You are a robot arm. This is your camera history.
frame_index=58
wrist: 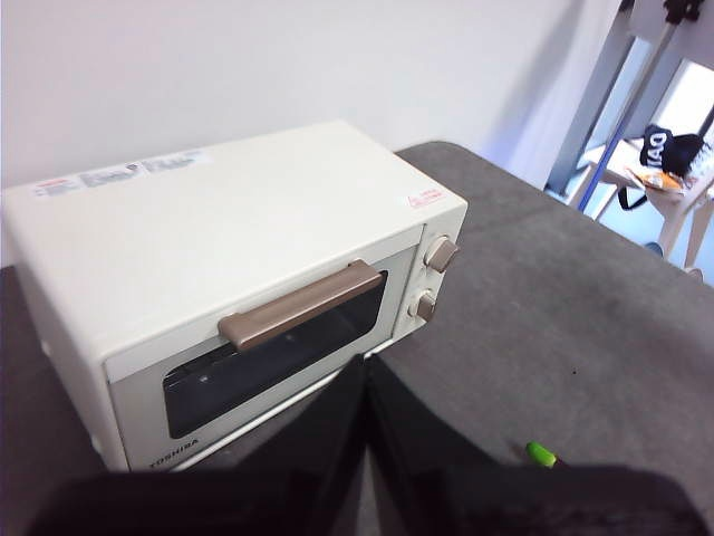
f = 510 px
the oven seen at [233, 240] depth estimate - 402 millimeters.
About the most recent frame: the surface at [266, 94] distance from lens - 742 millimeters.
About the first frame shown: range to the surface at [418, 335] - 640 millimeters.
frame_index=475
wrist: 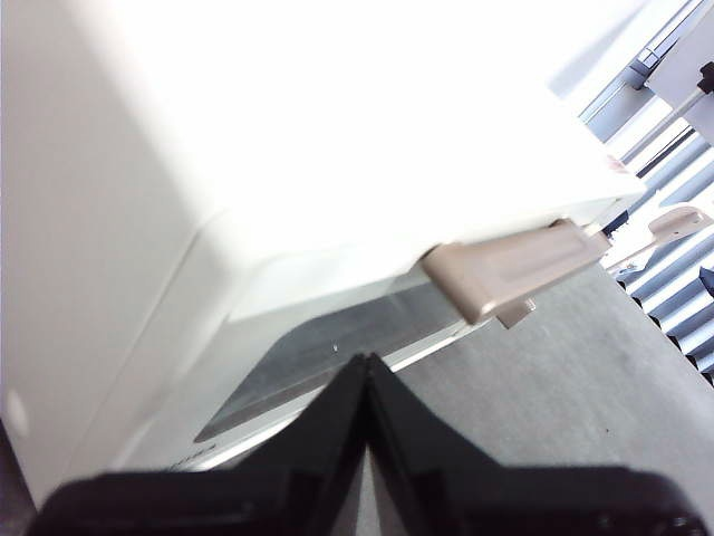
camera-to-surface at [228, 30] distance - 149 millimeters.
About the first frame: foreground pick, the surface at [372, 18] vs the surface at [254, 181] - The surface at [254, 181].
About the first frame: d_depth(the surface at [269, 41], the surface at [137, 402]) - 348 millimeters.
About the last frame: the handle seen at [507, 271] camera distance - 185 millimeters.
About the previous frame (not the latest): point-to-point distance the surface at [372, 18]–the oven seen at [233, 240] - 556 millimeters.
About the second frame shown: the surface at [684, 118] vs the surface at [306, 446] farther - The surface at [684, 118].
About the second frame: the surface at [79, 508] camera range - 53 millimeters.
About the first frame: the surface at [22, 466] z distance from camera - 444 millimeters.
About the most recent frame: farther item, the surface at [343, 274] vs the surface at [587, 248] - The surface at [587, 248].
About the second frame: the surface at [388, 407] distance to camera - 99 millimeters.
